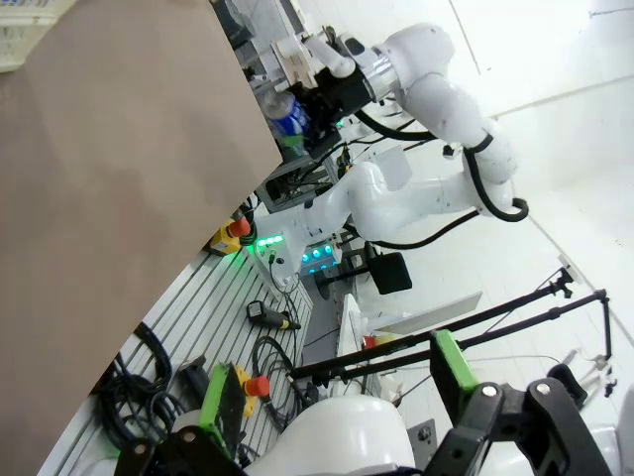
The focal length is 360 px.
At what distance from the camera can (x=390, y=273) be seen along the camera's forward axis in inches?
140.04

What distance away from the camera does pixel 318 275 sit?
406.7 cm

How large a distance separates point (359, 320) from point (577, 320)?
2495 mm

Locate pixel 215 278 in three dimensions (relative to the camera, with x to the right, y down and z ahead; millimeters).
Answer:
(-248, 50, 791)

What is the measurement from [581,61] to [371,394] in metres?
5.071

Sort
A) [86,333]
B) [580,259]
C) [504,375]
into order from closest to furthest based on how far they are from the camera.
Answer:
[86,333]
[504,375]
[580,259]

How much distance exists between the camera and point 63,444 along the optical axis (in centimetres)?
32.1

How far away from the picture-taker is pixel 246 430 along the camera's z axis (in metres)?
0.679

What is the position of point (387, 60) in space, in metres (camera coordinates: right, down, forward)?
(0.099, -0.302, 0.492)

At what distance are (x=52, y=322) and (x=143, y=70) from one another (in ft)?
1.459

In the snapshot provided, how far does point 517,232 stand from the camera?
13.184 feet

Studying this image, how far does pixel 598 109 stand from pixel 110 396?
573.8 centimetres

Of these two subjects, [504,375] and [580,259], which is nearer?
[504,375]

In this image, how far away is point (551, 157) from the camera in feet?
13.827

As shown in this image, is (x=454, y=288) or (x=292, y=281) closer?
(x=292, y=281)

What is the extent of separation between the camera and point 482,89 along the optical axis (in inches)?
159.54

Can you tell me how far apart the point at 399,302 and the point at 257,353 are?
334.1 centimetres

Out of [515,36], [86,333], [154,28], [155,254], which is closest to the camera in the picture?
[86,333]

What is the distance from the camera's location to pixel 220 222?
0.635 metres

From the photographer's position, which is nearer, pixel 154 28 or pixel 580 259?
pixel 154 28

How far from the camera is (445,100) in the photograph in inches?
20.41

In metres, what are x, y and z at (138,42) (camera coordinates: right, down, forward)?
(-0.329, -0.378, 0.493)

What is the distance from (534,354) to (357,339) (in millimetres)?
2193
